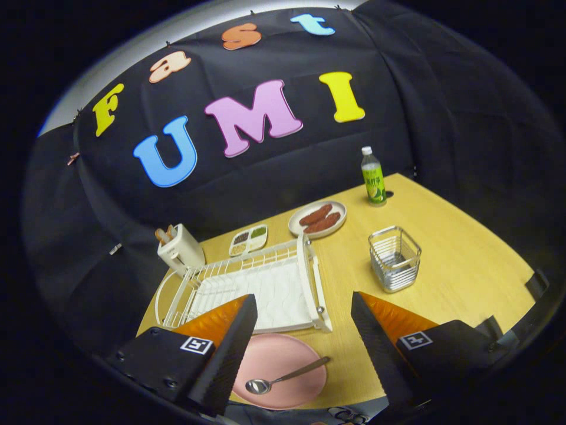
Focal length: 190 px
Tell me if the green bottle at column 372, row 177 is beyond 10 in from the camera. yes
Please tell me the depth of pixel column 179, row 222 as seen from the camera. 87.8 cm
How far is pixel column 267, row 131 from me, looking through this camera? 73.2 cm
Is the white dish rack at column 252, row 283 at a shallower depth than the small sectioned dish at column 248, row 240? yes
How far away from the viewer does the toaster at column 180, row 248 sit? 59.4 cm
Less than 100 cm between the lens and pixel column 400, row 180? yes
